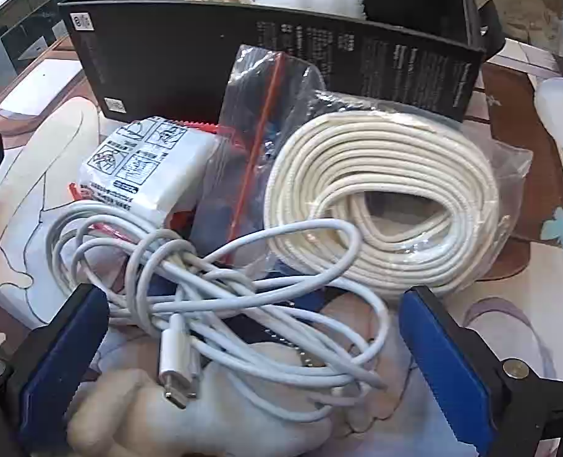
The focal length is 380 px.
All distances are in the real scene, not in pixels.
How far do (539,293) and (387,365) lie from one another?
0.236 ft

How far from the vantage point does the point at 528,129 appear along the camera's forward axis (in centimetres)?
17.6

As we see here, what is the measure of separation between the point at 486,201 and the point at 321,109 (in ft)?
0.200

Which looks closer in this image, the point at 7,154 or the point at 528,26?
the point at 7,154

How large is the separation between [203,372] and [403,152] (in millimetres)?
84

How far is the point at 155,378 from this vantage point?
11.7 centimetres

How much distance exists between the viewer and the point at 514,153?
0.349 feet

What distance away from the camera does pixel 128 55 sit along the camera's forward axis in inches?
5.60

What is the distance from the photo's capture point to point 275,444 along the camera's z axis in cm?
8.8

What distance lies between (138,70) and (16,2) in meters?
0.965

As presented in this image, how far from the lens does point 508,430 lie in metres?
0.052

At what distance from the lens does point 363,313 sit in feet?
0.424

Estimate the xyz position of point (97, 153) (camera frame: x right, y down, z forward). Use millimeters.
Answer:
(-76, -30, 142)

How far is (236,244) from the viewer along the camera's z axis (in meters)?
0.130

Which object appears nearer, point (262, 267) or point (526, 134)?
point (262, 267)

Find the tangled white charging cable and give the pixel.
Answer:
(236, 304)

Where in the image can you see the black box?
(179,53)

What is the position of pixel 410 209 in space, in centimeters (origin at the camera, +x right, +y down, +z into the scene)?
(4.3, -0.6, 12.2)

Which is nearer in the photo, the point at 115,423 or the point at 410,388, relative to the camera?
the point at 115,423
